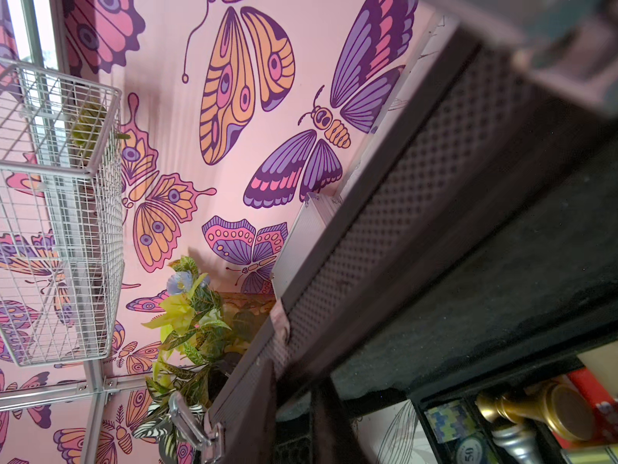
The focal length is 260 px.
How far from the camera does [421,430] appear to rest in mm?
307

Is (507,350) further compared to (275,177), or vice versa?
(275,177)

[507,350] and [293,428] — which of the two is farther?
[507,350]

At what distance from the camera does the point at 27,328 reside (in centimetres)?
49.1

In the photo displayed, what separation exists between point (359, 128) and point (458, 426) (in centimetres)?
37.5

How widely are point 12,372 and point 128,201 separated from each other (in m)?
0.571

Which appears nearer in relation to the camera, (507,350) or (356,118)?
(507,350)

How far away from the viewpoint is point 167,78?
30.4 cm

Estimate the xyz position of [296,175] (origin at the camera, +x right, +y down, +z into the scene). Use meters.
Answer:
(-0.023, -0.093, 0.457)

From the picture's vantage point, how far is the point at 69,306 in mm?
502

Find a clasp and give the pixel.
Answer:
[190,422]

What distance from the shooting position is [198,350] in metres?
0.418

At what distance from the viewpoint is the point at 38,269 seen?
421mm

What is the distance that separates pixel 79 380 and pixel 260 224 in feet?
2.179

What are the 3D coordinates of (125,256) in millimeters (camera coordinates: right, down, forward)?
(-341, 43, 461)

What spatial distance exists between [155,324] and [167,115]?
1.101 feet

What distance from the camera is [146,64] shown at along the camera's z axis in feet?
0.947

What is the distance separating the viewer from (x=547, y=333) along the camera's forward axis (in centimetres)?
19.9
